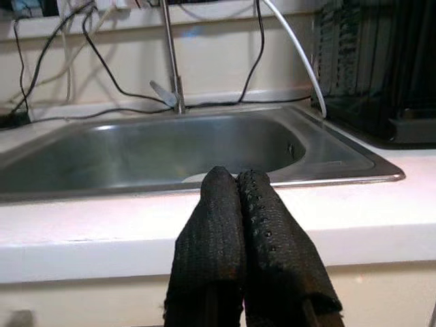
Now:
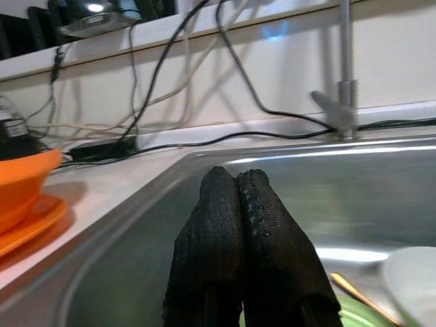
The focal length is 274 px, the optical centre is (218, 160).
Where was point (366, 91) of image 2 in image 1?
[195, 82]
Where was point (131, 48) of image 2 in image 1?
[16, 38]
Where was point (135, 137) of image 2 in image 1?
[26, 111]
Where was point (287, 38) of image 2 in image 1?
[138, 44]
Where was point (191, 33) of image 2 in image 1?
[68, 33]
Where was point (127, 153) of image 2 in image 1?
[20, 123]
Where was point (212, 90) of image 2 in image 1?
[91, 77]
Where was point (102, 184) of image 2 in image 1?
out of view
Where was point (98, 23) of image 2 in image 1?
out of view
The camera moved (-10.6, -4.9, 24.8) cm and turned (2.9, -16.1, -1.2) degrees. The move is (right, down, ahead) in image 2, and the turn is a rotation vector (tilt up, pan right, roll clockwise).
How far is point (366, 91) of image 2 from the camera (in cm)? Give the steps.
Same point in image 1: (195, 82)
Lens distortion: small
With the camera's turn undone = (195, 82) rotated by (-2.9, 16.1, 1.2) degrees = (274, 96)
Parallax in x = 274 - 366 = -92 px
Pixels from centre = 274 - 218 = 56 px
Depth = (focal length * move right - pixels from centre * move ahead) / parallax = (274 * (-10.6) - 56 * 24.8) / (-92) = (-2904.4 - 1388.8) / (-92) = -4293.2 / (-92) = 46.7 cm
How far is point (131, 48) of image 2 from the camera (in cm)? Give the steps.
Same point in image 1: (16, 38)
Lens distortion: small
With the camera's turn undone = (16, 38) rotated by (-2.9, 16.1, 1.2) degrees = (121, 67)
Parallax in y = 67 - 48 = 19 px
Pixels from centre = 67 - 160 = -93 px
Depth = (focal length * move down - pixels from centre * move ahead) / parallax = (274 * (-4.9) - (-93) * 24.8) / 19 = (-1342.6 - (-2306.4)) / 19 = 963.8 / 19 = 50.7 cm
